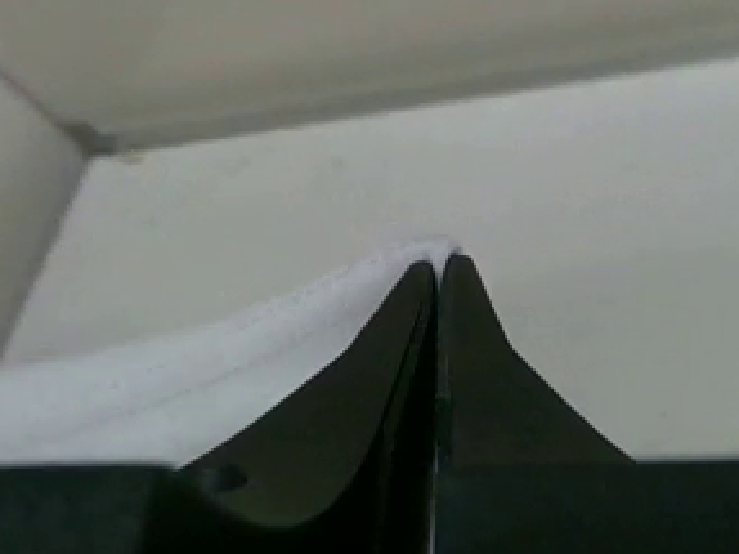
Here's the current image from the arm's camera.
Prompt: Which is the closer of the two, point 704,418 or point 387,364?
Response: point 387,364

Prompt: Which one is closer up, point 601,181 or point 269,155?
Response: Point 601,181 is closer to the camera.

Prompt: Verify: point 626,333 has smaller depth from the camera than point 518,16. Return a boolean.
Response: true

